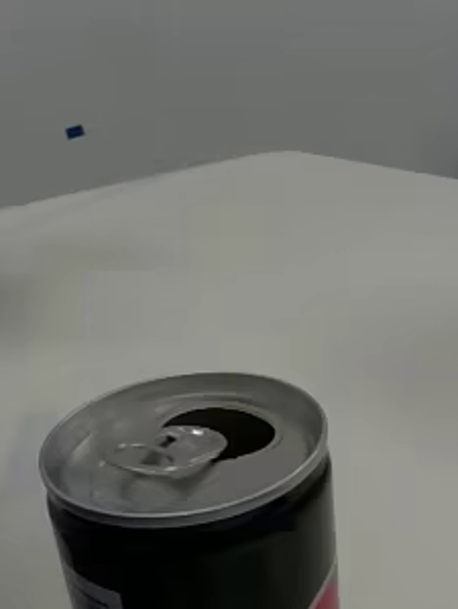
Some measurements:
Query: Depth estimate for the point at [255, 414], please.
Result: around 15 centimeters
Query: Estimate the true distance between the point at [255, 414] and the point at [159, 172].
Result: around 136 centimeters
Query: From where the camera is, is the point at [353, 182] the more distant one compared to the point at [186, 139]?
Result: no
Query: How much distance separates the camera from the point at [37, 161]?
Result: around 137 centimeters
